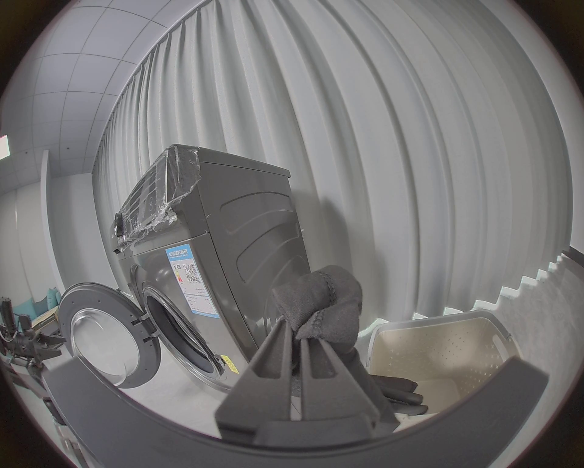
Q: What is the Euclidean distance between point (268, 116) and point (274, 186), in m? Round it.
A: 0.41
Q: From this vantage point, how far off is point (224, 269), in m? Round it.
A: 0.21
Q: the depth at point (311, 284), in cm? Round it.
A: 9
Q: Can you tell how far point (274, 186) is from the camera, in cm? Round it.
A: 41
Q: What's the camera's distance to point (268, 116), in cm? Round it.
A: 58
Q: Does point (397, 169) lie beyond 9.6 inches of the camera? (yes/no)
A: yes
